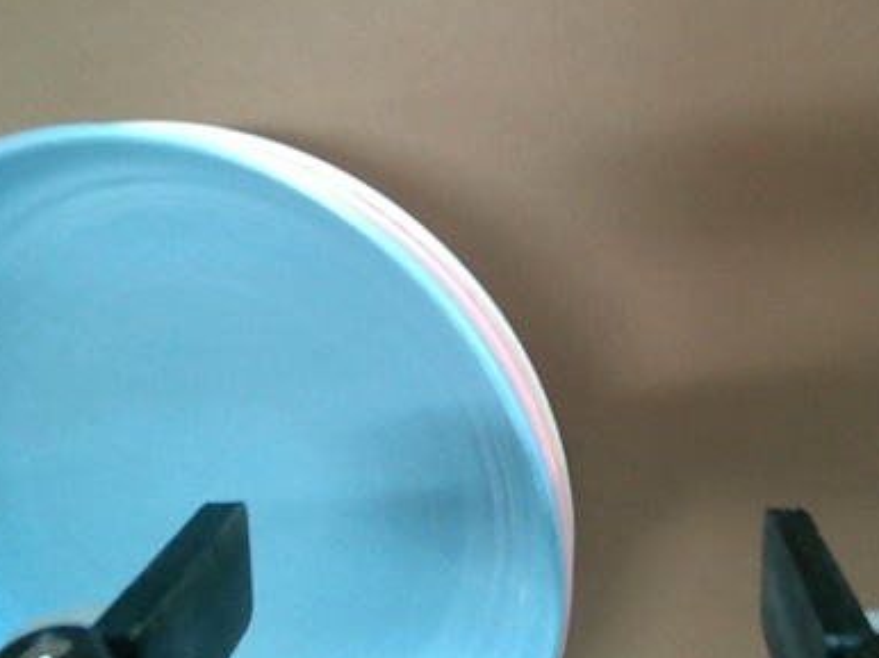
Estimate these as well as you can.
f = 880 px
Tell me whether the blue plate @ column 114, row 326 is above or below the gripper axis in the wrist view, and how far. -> Up 2.1 centimetres.
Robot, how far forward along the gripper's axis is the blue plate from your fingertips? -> Roughly 7.3 centimetres.
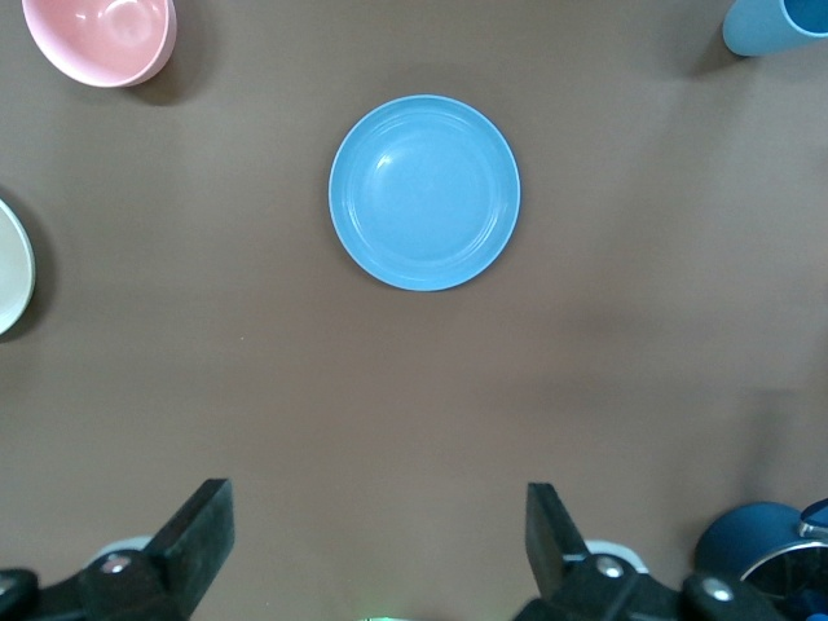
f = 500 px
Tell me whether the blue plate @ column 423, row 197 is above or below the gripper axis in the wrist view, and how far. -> Up 13.9 centimetres.
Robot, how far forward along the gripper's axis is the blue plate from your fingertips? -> Roughly 39.3 centimetres.
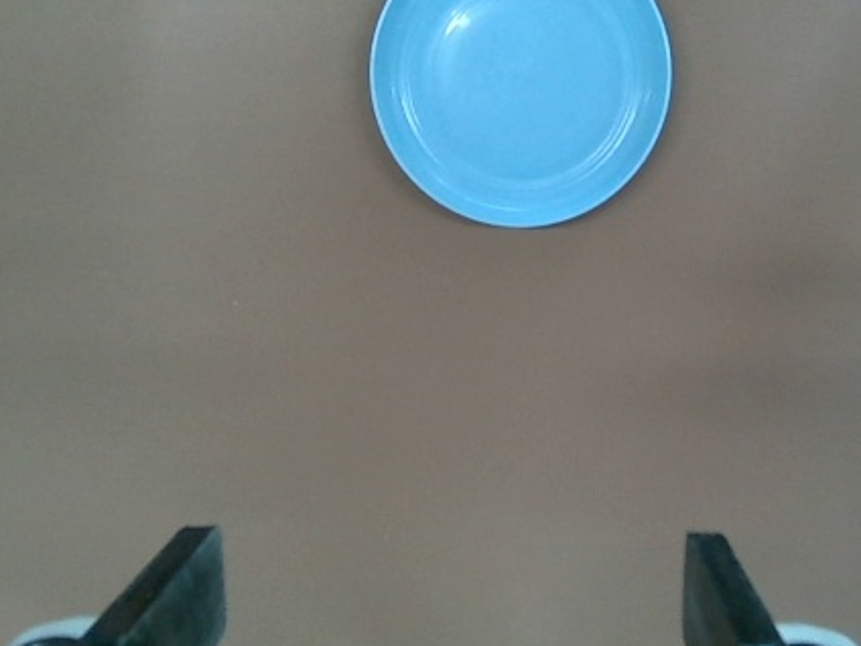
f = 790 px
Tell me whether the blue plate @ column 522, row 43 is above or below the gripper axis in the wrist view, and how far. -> Up 16.6 centimetres.
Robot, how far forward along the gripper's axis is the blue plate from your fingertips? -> Roughly 39.0 centimetres.
